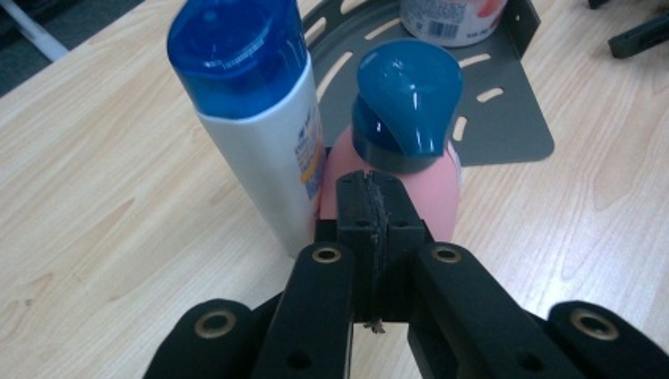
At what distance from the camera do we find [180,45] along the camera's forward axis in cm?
9.2

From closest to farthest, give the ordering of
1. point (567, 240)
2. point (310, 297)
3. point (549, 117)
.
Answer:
point (310, 297)
point (567, 240)
point (549, 117)

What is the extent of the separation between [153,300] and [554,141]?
0.312m

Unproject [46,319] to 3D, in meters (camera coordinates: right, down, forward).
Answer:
(-0.191, 0.086, 0.226)

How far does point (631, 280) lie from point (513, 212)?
78 mm

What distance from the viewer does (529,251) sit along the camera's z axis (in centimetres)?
22.5

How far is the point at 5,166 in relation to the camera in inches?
11.28

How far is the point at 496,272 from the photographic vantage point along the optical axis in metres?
0.220

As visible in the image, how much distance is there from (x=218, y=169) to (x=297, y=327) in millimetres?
235

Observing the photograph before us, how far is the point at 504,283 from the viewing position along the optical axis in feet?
0.712

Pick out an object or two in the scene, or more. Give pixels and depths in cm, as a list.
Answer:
- pink bottle [429, 185]: 13.9 cm
- white bottle [253, 125]: 10.7 cm

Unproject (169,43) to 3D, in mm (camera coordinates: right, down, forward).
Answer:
(-45, -40, 93)

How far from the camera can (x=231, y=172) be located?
0.268 meters

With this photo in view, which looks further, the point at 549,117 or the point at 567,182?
the point at 549,117

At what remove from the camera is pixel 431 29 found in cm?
29.8

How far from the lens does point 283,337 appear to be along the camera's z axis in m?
0.053

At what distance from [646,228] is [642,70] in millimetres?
149

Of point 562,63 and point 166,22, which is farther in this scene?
point 166,22
